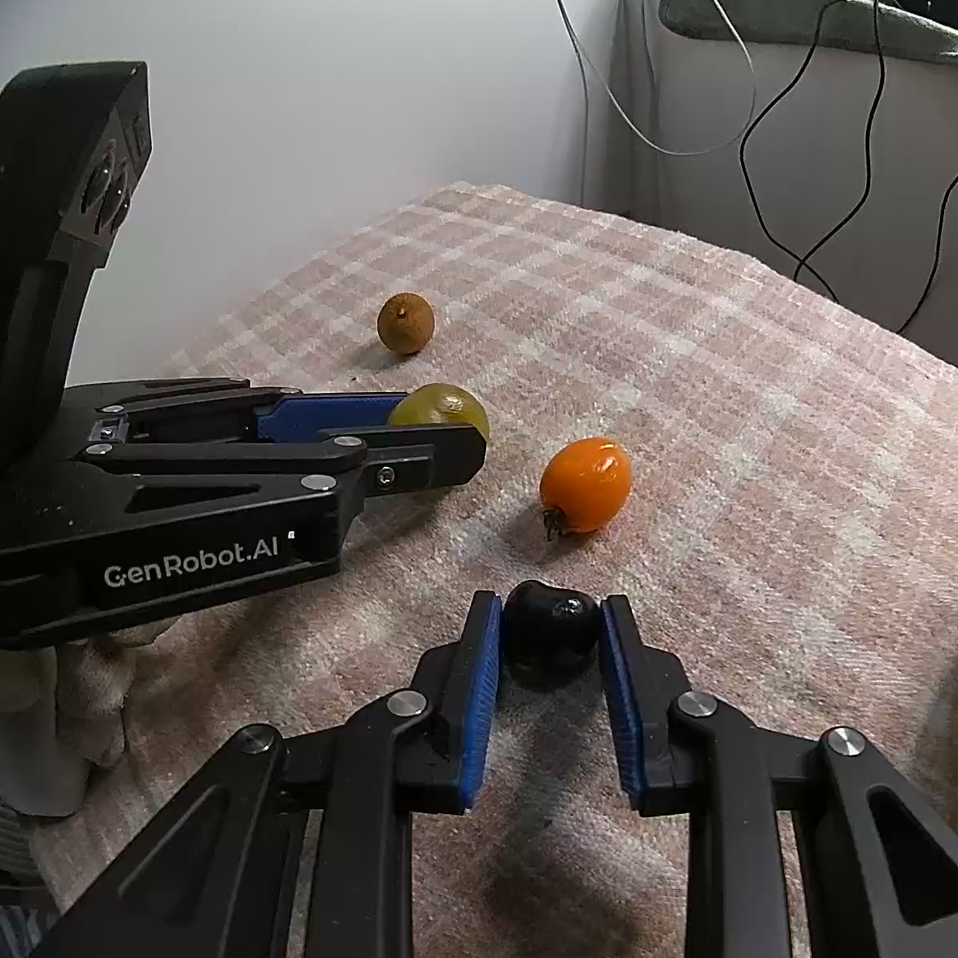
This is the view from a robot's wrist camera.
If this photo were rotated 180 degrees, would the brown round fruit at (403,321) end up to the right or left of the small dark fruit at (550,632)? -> Right.
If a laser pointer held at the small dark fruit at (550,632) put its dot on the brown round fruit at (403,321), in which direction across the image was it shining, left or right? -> Left.
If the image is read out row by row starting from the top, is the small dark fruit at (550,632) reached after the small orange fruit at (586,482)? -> Yes.
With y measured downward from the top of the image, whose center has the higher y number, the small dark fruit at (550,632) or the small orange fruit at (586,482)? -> The small dark fruit.
